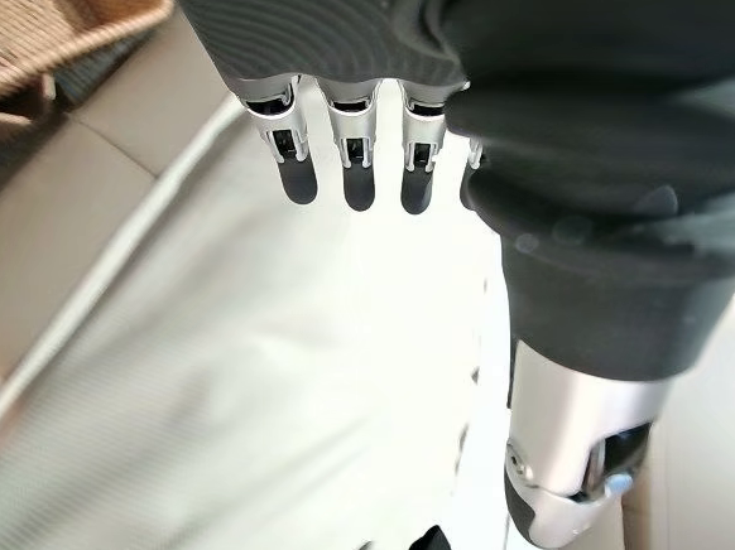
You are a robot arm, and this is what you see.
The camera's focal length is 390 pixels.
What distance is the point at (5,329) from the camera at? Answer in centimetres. 32.7 centimetres
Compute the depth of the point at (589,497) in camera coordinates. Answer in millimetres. 96 millimetres
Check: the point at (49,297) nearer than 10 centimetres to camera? no
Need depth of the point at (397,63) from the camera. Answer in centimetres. 7.3 centimetres
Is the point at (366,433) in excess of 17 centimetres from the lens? yes
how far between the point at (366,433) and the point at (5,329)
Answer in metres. 0.313 metres
